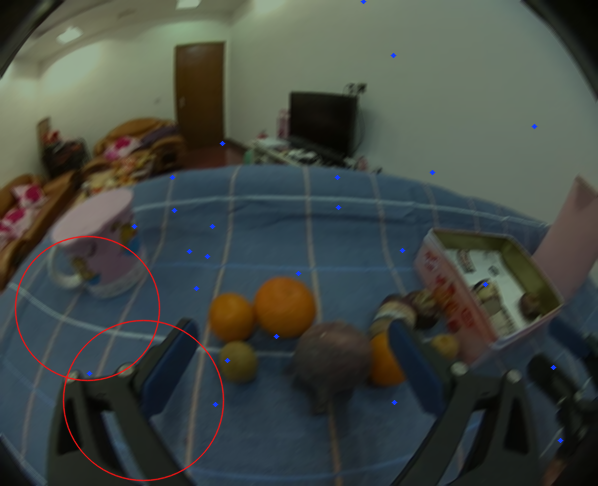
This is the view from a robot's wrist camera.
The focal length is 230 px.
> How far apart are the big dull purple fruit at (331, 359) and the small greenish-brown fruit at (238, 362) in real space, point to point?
My estimate is 5.8 cm.
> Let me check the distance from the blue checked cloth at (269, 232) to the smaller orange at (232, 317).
It's about 12.9 cm.
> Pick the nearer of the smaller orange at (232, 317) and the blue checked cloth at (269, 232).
The smaller orange.
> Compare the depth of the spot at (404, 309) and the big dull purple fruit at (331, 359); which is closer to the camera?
The closer one is the big dull purple fruit at (331, 359).
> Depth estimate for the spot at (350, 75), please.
Roughly 125.7 cm from the viewpoint.
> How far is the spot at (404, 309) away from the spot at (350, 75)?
178.7 cm or so.
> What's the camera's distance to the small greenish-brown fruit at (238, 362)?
13.0 cm from the camera.
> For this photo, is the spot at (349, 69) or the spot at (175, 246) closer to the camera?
That would be the spot at (175, 246).
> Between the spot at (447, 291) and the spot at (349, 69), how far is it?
Roughly 178.2 cm in a straight line.
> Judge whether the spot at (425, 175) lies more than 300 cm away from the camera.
No.
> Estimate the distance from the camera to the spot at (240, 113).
Approximately 303.3 cm.
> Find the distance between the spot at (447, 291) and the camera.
Its depth is about 18.0 cm.
